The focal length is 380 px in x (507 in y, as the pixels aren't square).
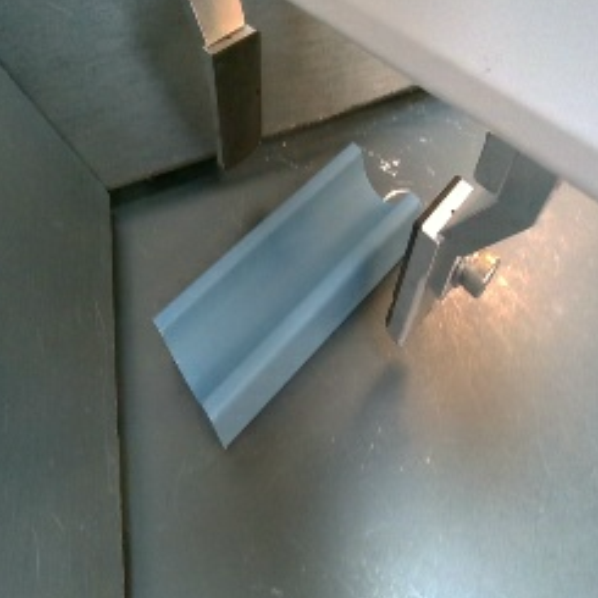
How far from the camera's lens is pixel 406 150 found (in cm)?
19.6

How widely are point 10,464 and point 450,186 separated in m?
0.138

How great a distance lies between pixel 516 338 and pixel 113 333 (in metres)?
0.156

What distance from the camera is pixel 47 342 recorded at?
123mm

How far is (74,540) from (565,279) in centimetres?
19.1

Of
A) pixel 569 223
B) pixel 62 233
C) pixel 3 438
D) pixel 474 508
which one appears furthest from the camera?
pixel 569 223

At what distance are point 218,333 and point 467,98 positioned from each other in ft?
0.326

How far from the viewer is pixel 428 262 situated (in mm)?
113

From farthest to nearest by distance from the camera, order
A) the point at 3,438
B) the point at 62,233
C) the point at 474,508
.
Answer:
the point at 62,233 > the point at 474,508 > the point at 3,438

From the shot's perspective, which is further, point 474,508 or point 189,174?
point 189,174

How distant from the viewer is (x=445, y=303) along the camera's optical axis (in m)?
0.157

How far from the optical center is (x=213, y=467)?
0.131 metres

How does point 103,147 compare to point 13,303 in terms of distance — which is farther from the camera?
point 103,147

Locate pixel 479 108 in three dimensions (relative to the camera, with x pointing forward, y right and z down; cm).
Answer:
(6.2, 2.9, -2.3)

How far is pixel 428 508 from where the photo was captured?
124 mm

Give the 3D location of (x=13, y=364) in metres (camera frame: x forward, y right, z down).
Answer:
(0.112, -0.087, 0.015)

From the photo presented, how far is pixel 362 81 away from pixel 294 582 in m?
0.170

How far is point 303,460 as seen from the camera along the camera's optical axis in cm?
13.1

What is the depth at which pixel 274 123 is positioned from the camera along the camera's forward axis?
0.187 meters

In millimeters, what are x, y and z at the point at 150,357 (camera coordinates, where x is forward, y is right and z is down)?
(149, -59, 17)

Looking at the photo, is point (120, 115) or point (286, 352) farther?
point (120, 115)

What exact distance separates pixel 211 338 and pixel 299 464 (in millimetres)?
45

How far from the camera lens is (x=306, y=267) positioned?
151 millimetres
